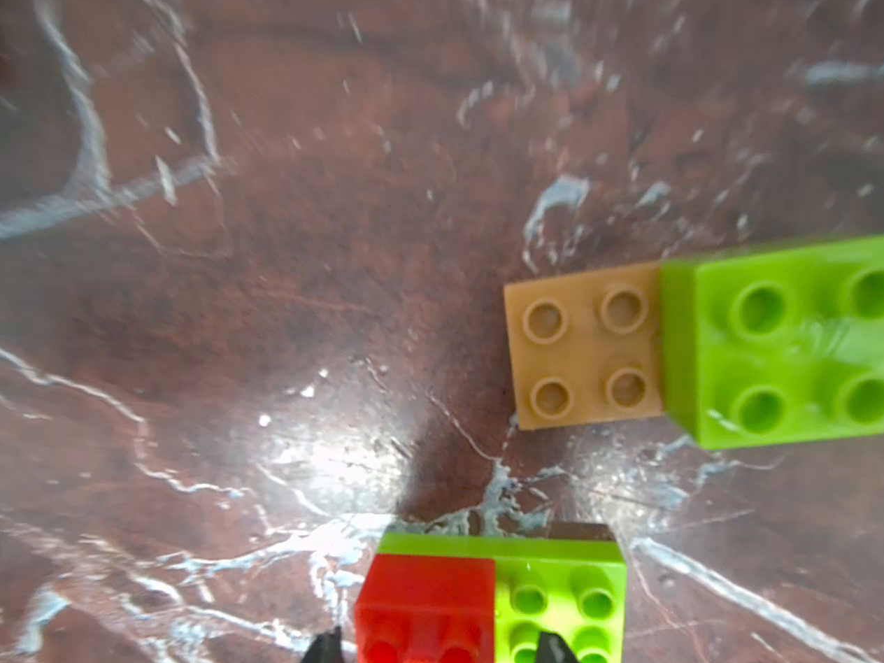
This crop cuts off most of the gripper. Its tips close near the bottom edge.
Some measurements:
1. Looking at the gripper, is the tan brick seen at <582, 346> off to its left or its right?
Right, as far as I can tell.
2. If I wanted my jaws lined up with the red lego brick seen at <424, 644>, how far would I slide sideways? In cm, please.
Looks like 0.3 cm left.
3. how far ahead along the gripper direction is the red lego brick seen at <424, 644>
In cm, please.
0.7 cm in the pointing direction.
4. how far forward along the gripper's axis is the tan brick seen at <582, 346> relative to the finger tips
In cm, please.
Close to 3.4 cm.
